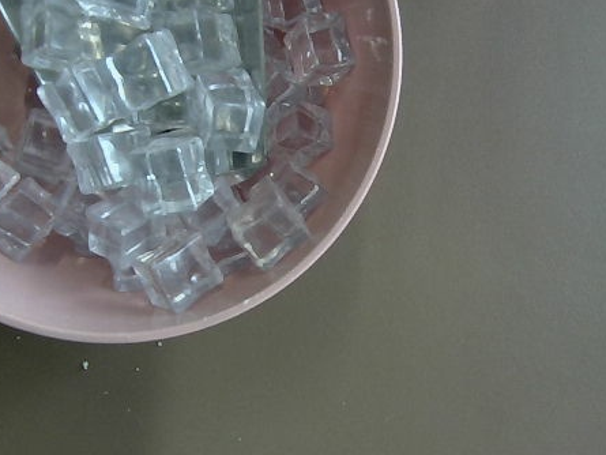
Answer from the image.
Need depth of the point at (335, 379) from the camera. Answer: 32 cm
Tell me the distance from the viewpoint to the point at (206, 263). Answer: 24 cm
Please tell me the depth of the point at (358, 147) as seen from the camera. Answer: 24 cm
Which is the more faraway one, the point at (504, 166) or the point at (166, 59)? Answer: the point at (504, 166)
Along the viewing direction, how far away is the point at (115, 237)? Answer: 24 cm
Depth of the point at (394, 98) from the viewer? Answer: 22 cm
